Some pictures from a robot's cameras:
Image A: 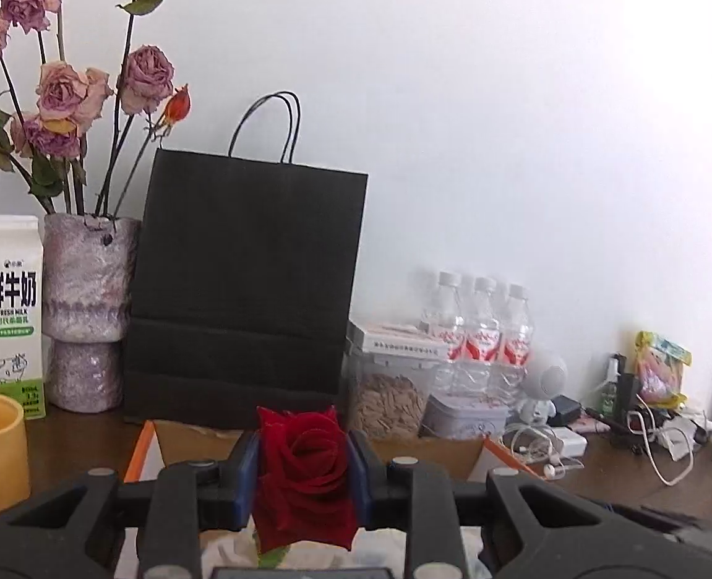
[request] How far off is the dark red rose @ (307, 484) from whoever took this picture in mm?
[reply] 123
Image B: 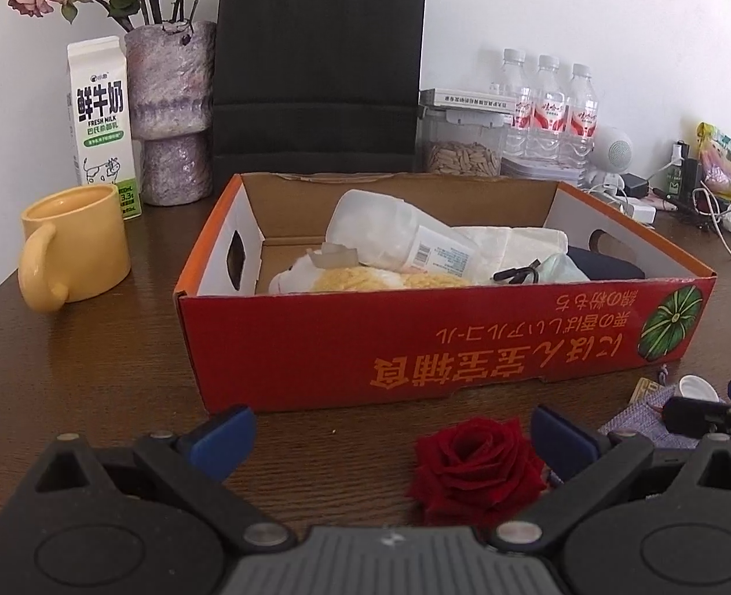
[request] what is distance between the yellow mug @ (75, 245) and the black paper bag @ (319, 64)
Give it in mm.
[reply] 342
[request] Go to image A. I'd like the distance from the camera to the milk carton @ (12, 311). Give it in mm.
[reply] 395
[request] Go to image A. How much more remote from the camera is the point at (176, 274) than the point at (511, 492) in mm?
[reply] 410
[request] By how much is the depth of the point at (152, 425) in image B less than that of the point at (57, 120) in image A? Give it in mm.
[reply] 154
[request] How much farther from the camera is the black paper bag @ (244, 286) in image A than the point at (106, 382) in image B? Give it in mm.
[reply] 286
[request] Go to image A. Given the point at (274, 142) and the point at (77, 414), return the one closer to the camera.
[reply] point at (77, 414)
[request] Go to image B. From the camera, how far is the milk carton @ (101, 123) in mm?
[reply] 408
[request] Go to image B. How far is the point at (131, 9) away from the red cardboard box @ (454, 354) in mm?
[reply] 537
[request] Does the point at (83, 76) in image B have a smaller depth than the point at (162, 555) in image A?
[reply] no
